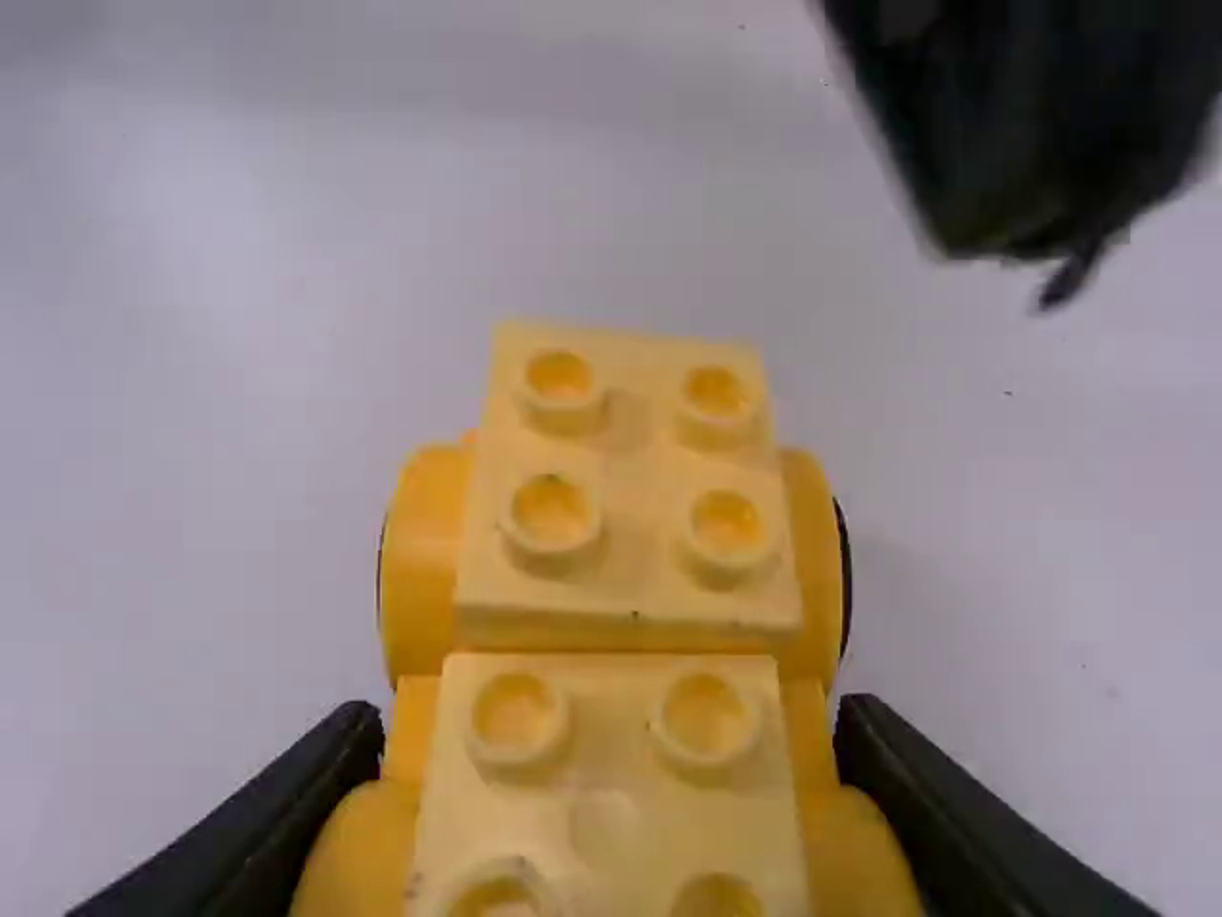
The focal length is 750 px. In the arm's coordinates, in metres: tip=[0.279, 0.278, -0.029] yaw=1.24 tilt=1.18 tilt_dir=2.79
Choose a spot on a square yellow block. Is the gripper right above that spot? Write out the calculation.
Square yellow block: at (600, 784)
Spot straight below the gripper: (618, 742)
Error right in the image ≈ -0.003 m
Error up in the image ≈ -0.015 m
Image right, in the arm's axes = (cos(yaw), sin(yaw)) = (cos(1.24), sin(1.24)) = (0.325, 0.946)
Image up, in the arm's axes = (-sin(yaw), cos(yaw)) = (-0.946, 0.325)
Move = error right × image right + error up × image up = -0.003 × (0.325, 0.946) + (-0.015) × (-0.946, 0.325) = (0.013, -0.008) m
Goal = tip + move = (0.279, 0.278) + (0.013, -0.008) = (0.292, 0.270) m
Length of the move = √(0.013² + (-0.008)²) = 0.015 m
Lined up (within 0.02 m)? 0.015 < 0.02, so yes
